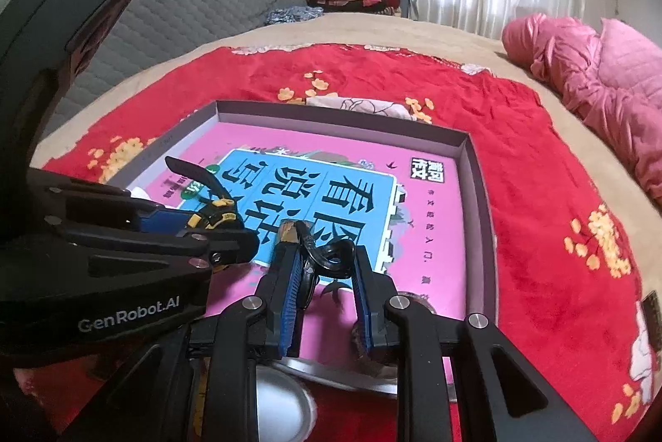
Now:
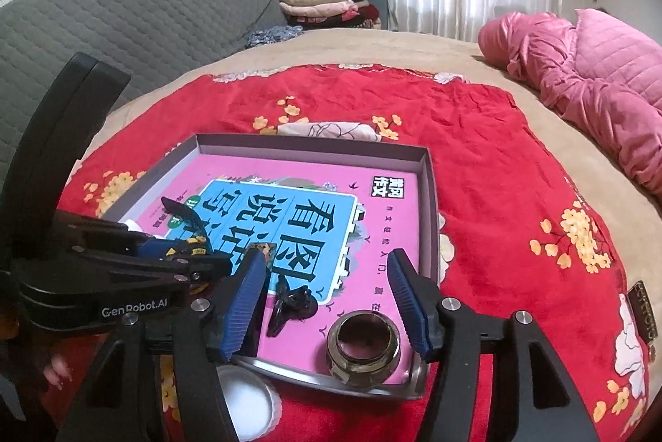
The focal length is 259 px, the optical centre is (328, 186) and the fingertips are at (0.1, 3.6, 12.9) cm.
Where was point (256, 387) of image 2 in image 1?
[288, 390]
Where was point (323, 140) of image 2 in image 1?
[357, 115]
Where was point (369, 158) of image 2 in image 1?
[407, 138]
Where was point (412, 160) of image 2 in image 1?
[451, 145]
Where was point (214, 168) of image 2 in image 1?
[235, 137]
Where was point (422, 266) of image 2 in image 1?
[471, 257]
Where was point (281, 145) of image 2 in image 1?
[310, 117]
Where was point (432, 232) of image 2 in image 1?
[481, 220]
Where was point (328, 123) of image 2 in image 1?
[361, 99]
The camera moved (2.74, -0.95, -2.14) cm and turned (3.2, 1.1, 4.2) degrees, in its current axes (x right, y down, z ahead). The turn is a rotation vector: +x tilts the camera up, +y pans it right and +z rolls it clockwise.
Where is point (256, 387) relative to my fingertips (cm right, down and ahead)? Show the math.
In image 1: (288, 390)
Lens distortion: too large to triangulate
Depth by eye ≈ 10.9 cm
Right of the camera ≈ -4.1 cm
Down from the camera ≈ 11.4 cm
Offset = (right, down, depth) - fingertips = (-4.1, 11.4, 10.9) - (0.1, 3.6, 12.9) = (-4.2, 7.8, -2.0) cm
Would the fingertips close on that exact spot? no
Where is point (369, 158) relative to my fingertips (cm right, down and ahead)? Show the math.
In image 1: (407, 138)
Lens distortion: too large to triangulate
Depth by eye ≈ 27.2 cm
Right of the camera = (x - centre x) * depth / focal length = (369 - 328) * 27.2 / 259 = 4.3 cm
Down from the camera = (y - centre y) * depth / focal length = (158 - 186) * 27.2 / 259 = -2.9 cm
Offset = (right, down, depth) - fingertips = (4.3, -2.9, 27.2) - (0.1, 3.6, 12.9) = (4.2, -6.5, 14.3) cm
Would the fingertips close on that exact spot? no
